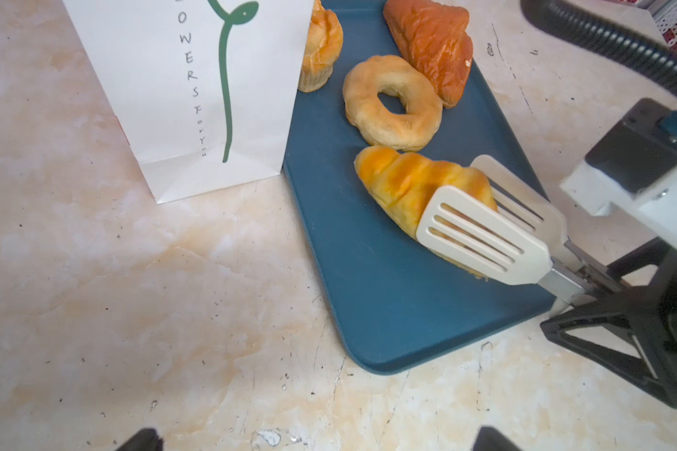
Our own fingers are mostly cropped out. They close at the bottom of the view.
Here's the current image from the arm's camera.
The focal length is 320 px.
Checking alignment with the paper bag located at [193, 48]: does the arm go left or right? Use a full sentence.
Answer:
Relative to the gripper, the paper bag located at [193, 48] is on the left.
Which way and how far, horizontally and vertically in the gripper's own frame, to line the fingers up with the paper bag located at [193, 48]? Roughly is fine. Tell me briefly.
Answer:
It's 6 cm left and 11 cm up.
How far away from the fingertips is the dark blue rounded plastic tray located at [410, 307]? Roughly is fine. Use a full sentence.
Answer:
Measured at the fingertips, my distance to the dark blue rounded plastic tray located at [410, 307] is 21 cm.
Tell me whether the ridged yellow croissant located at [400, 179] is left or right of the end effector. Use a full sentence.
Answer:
Compared with the jaws, the ridged yellow croissant located at [400, 179] is off to the right.
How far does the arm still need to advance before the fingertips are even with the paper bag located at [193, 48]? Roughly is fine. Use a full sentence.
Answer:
The axial distance from the jaws to the paper bag located at [193, 48] is 13 cm.
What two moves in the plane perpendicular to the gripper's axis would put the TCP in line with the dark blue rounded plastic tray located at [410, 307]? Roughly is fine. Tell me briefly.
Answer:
Move 8 cm right and 7 cm down.
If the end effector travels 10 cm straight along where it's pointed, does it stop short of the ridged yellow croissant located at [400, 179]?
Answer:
yes
